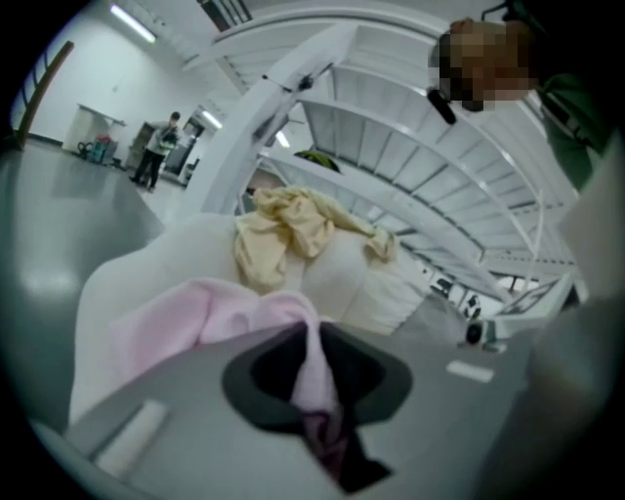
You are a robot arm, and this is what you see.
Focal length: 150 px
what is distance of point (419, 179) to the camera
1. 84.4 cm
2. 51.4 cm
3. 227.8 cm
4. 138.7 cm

1.

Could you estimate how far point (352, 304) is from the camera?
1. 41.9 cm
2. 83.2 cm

1.

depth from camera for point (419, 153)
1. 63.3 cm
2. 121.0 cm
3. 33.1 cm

1.

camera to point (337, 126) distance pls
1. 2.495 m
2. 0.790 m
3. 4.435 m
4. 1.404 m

2.

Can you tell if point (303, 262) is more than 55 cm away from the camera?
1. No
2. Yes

1.

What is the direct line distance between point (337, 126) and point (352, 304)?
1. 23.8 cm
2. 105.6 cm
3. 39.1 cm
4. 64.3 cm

2.

